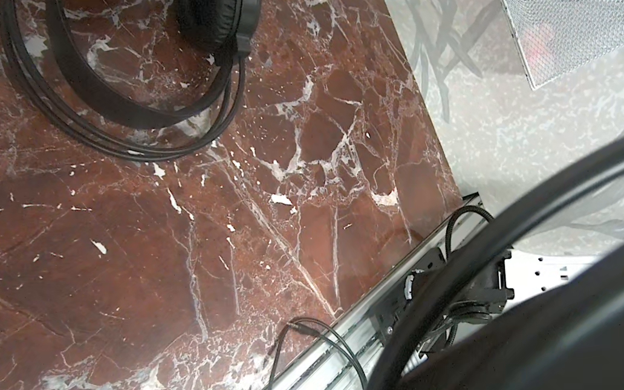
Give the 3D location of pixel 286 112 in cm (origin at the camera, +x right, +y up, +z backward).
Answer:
(-2.7, 9.4, -52.9)

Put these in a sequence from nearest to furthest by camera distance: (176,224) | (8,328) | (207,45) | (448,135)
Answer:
(8,328) < (176,224) < (207,45) < (448,135)

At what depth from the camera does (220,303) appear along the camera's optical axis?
0.404 meters

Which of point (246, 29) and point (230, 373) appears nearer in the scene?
point (230, 373)

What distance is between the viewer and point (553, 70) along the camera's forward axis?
57.4cm

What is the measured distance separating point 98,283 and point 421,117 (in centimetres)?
57.4

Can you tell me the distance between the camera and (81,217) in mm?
355

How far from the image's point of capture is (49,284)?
0.328 meters

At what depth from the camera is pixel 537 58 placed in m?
0.577

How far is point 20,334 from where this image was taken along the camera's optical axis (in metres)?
0.309

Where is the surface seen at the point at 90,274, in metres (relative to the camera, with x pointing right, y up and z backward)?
(-0.173, -0.061, -0.346)

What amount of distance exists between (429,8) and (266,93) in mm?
428

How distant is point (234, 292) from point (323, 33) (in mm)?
381

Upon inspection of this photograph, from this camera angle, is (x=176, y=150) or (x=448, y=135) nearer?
(x=176, y=150)

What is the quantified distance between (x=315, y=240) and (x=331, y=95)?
20.4cm

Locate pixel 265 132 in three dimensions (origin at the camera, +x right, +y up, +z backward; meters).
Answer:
(-0.050, 0.066, -0.500)

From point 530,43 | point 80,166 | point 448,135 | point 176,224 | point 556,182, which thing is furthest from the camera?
point 448,135

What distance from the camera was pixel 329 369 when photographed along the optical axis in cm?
46.0

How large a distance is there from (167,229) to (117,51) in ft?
0.522

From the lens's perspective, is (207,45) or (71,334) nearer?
(71,334)

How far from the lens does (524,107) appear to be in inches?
27.67

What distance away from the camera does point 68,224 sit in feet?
1.144

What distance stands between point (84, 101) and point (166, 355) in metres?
0.212
